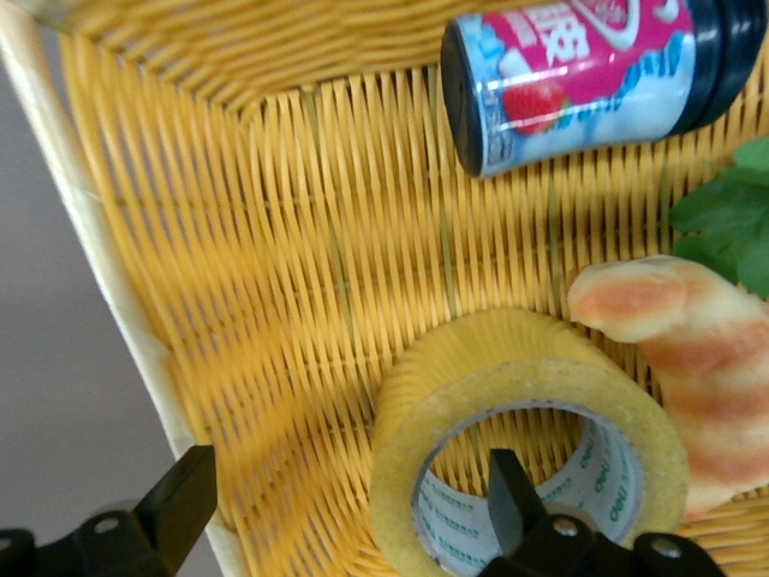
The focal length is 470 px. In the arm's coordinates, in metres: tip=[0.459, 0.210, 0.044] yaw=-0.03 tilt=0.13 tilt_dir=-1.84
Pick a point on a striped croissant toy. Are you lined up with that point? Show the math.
Striped croissant toy: pixel (685, 349)
Where the gripper would land: (365, 399)
Error right in the image ≈ 0.118 m
Error up in the image ≈ 0.036 m
Image right, in the arm's axes = (cos(yaw), sin(yaw)) = (cos(-0.03), sin(-0.03)) = (1.000, -0.030)
Image up, in the arm's axes = (-sin(yaw), cos(yaw)) = (0.030, 1.000)
Move = error right · image right + error up · image up = 0.118 · (1.000, -0.030) + 0.036 · (0.030, 1.000) = (0.119, 0.032) m
New position = tip + move = (0.459, 0.210) + (0.119, 0.032) = (0.578, 0.242) m
Length of the move = √(0.119² + 0.032²) = 0.123 m
Lined up (within 0.02 m)? 0.123 ≥ 0.02, so no
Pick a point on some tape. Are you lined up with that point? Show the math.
Tape: pixel (529, 384)
Where the gripper would land: (365, 399)
Error right in the image ≈ 0.057 m
Error up in the image ≈ 0.032 m
Image right, in the arm's axes = (cos(yaw), sin(yaw)) = (cos(-0.03), sin(-0.03)) = (1.000, -0.030)
Image up, in the arm's axes = (-sin(yaw), cos(yaw)) = (0.030, 1.000)
Move = error right · image right + error up · image up = 0.057 · (1.000, -0.030) + 0.032 · (0.030, 1.000) = (0.058, 0.030) m
New position = tip + move = (0.459, 0.210) + (0.058, 0.030) = (0.517, 0.240) m
Length of the move = √(0.058² + 0.030²) = 0.065 m
Lined up (within 0.02 m)? 0.065 ≥ 0.02, so no
